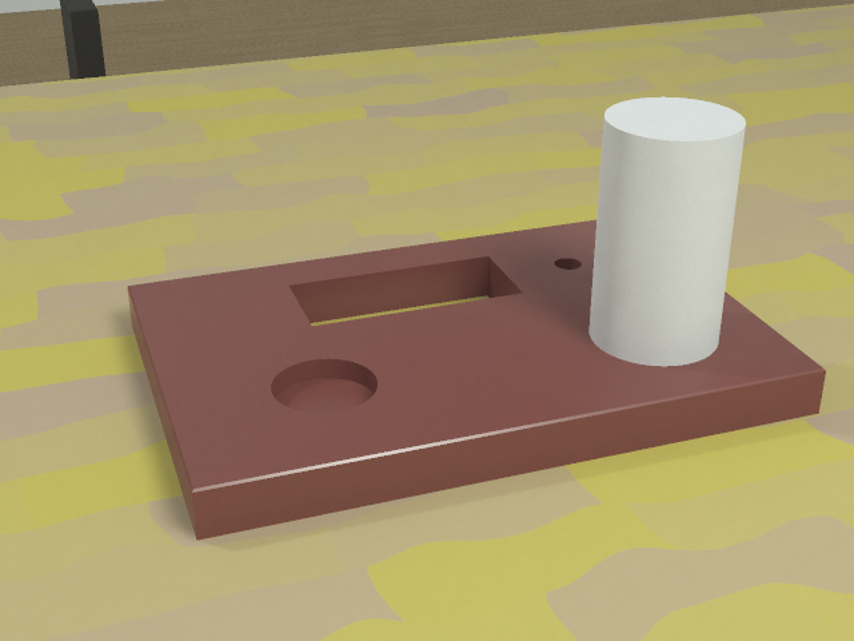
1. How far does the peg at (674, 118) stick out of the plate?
0.057 meters
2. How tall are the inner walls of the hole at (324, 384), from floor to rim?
0.005 meters
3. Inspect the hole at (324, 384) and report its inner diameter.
0.025 meters
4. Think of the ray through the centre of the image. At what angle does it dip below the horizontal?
27°
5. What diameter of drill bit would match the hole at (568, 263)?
0.008 meters
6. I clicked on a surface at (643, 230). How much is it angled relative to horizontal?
90°
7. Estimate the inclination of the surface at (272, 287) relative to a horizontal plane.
0°
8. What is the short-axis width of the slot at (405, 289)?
0.025 meters
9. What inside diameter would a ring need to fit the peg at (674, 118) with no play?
0.032 meters
